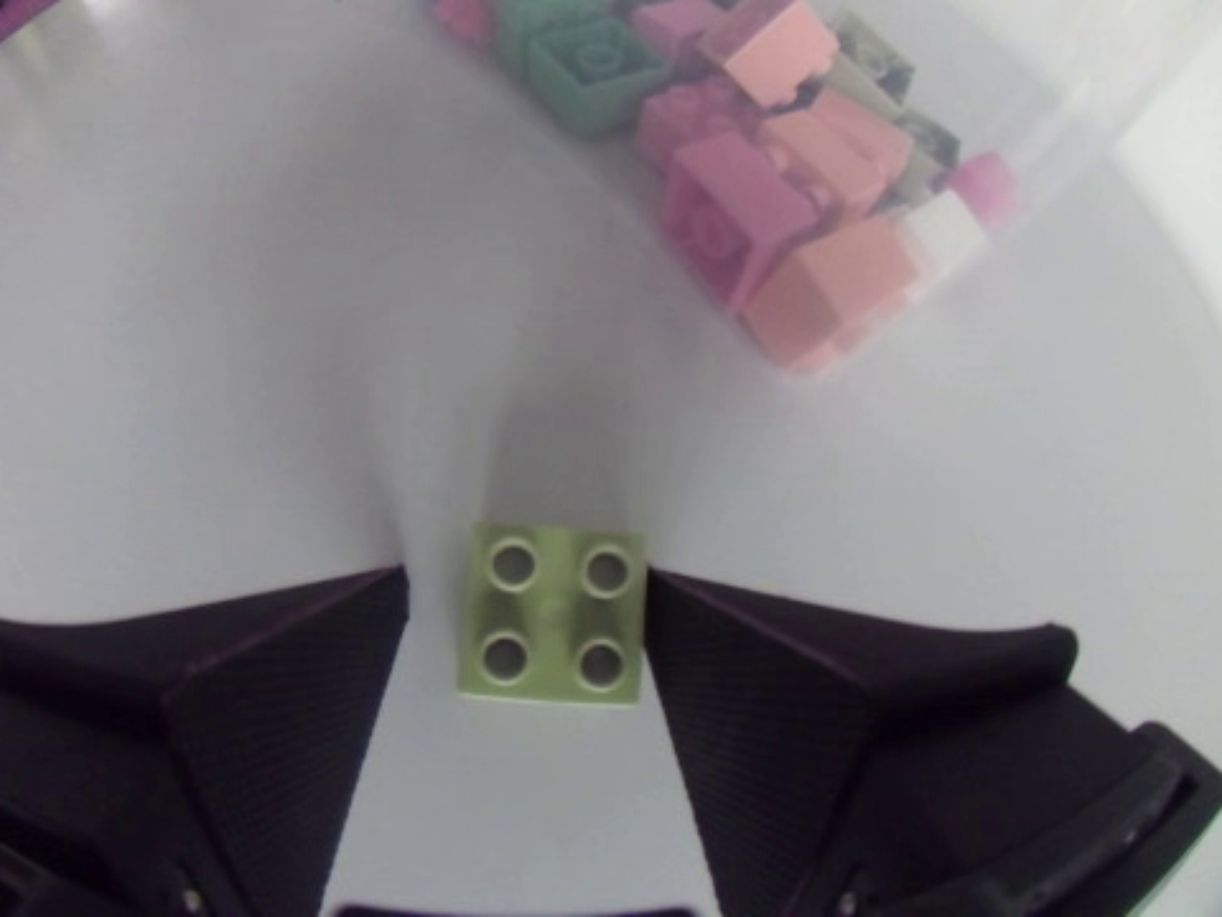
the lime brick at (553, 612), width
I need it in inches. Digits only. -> 1.2
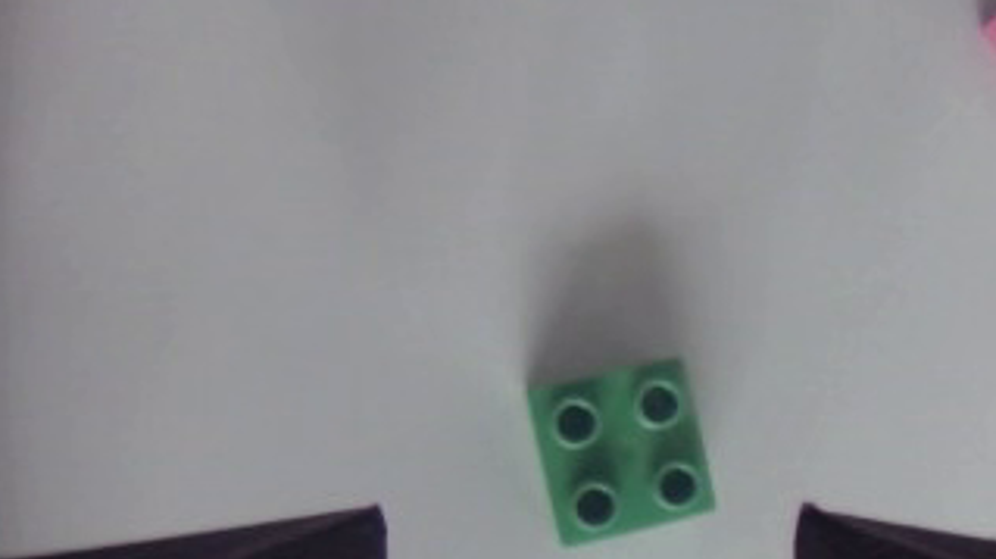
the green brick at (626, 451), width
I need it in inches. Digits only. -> 1.2
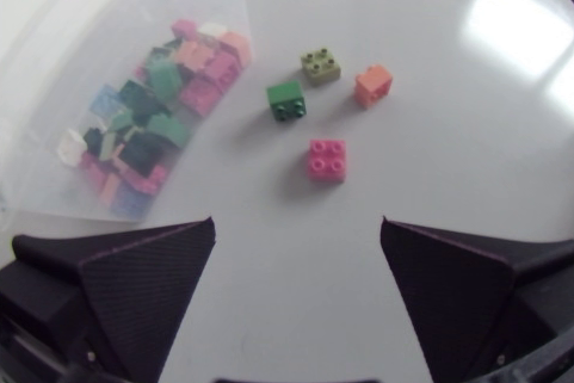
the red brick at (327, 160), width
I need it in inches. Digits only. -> 1.3
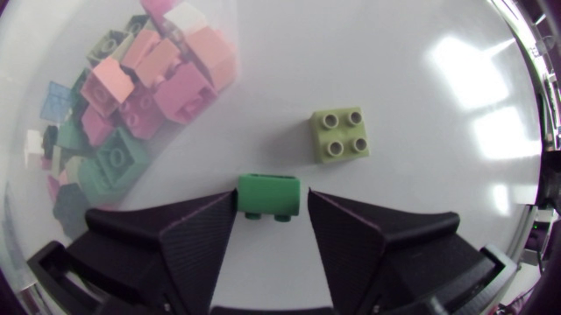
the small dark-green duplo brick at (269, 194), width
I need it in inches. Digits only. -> 0.8
